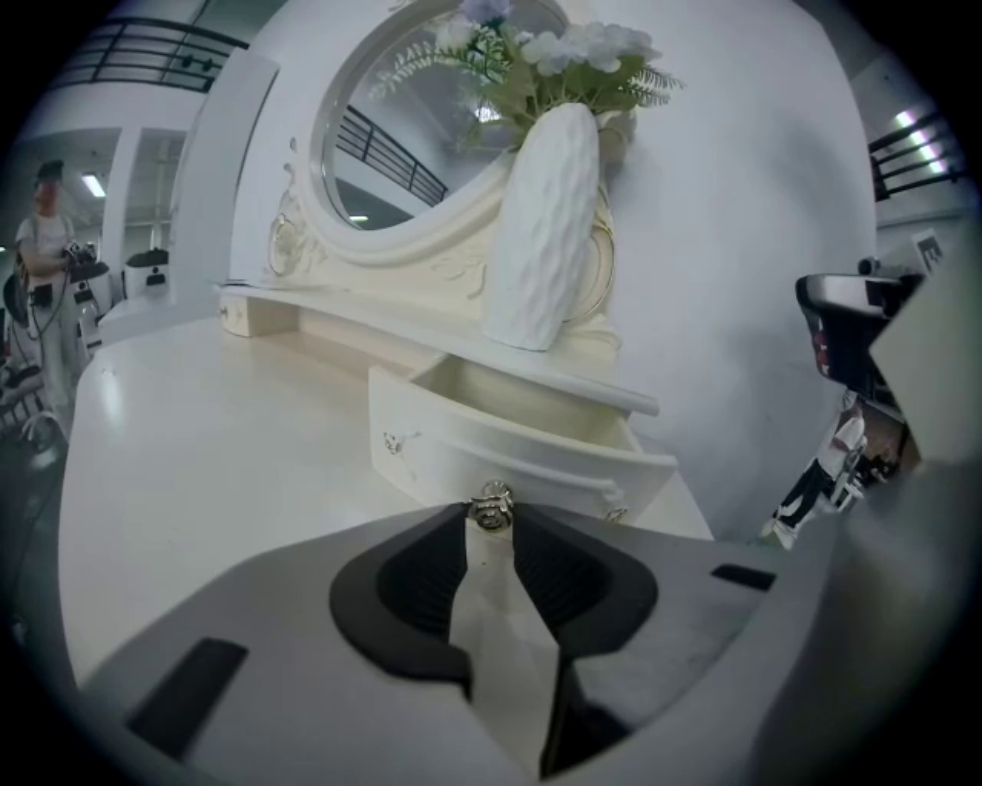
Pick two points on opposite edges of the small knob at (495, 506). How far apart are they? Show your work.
Physical span ≈ 2.4 cm
Opposite edges: (478, 526), (510, 490)
Apparent span = √((510 - 478)² + (526 - 490)²) = 48 px
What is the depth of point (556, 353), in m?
0.19
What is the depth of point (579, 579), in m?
0.06
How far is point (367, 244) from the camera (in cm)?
27.8
